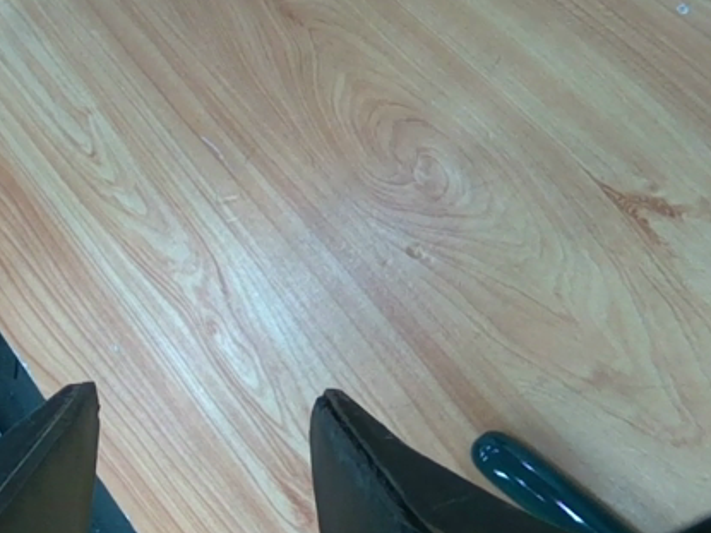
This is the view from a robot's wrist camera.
The depth at the surface at (693,160) is 24.3 centimeters.
The camera is separated from the surface at (708,396) by 23.4 centimeters.
By my estimate, the surface at (633,52) is 25.0 centimeters from the camera.
From the viewpoint, the surface at (7,62) is farther than the surface at (629,348) by approximately 6.1 centimeters.
